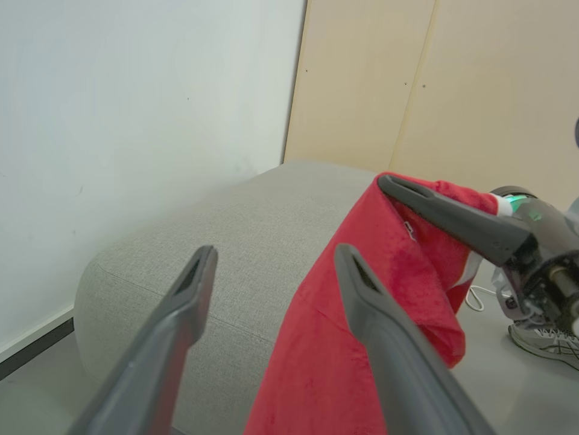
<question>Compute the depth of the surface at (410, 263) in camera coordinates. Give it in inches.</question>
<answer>7.0</answer>
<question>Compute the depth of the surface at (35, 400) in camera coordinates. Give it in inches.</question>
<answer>20.1</answer>
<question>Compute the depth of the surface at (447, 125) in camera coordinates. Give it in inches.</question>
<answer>58.1</answer>
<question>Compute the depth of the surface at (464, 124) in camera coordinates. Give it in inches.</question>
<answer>57.2</answer>
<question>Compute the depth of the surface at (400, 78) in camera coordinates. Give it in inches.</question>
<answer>57.7</answer>
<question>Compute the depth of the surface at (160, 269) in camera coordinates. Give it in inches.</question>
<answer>17.0</answer>
